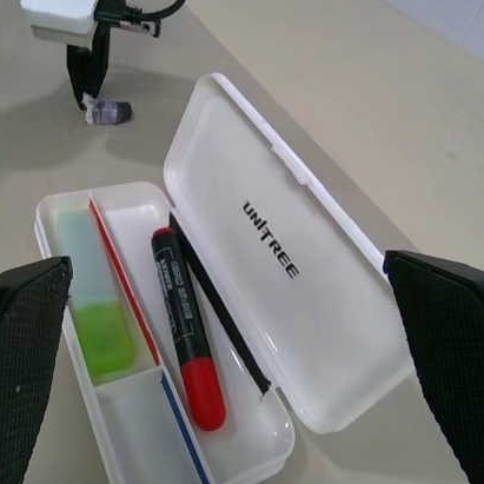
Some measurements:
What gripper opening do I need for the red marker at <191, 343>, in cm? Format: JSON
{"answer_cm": 1.7}
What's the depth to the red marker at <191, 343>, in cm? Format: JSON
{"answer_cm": 24.3}
